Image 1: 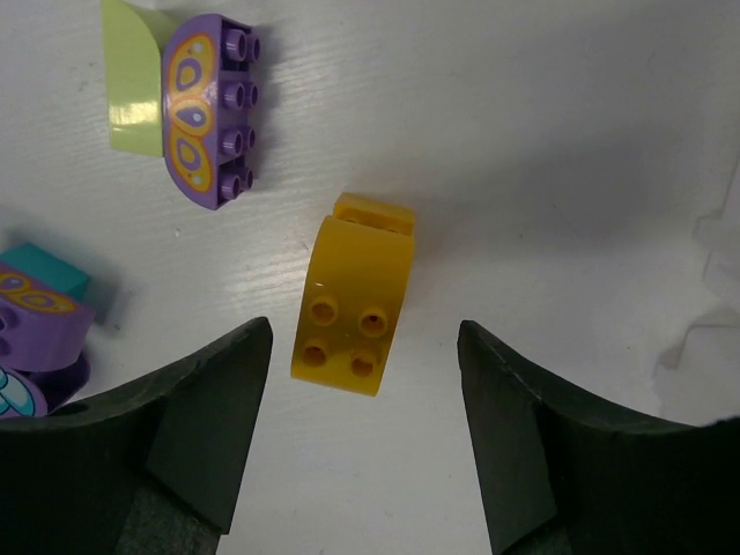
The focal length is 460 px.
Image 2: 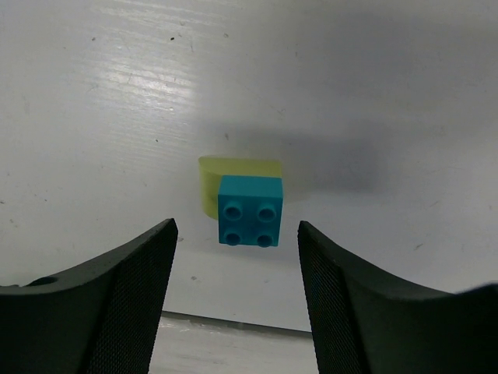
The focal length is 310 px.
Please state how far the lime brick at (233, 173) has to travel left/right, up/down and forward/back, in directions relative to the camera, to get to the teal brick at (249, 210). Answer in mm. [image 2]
8 millimetres right, 18 millimetres down, 17 millimetres back
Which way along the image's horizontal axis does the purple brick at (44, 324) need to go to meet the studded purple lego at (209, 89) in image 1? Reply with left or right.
right
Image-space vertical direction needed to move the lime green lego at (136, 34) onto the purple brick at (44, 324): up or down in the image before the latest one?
down
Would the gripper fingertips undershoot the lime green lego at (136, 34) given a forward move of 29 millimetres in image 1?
yes
